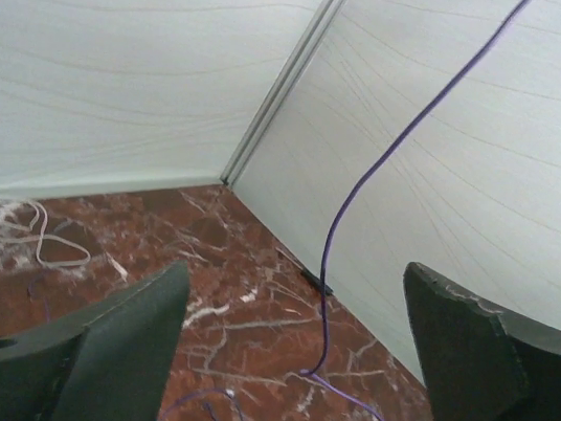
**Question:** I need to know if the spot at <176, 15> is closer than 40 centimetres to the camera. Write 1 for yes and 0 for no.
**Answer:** 0

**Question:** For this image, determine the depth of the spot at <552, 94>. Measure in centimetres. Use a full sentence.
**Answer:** The spot at <552, 94> is at a depth of 63.2 centimetres.

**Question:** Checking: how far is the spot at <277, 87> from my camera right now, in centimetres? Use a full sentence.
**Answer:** Seen from the camera, the spot at <277, 87> lies at a depth of 88.3 centimetres.

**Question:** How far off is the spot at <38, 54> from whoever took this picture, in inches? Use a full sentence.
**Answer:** The z-distance from the camera to the spot at <38, 54> is 19.5 inches.

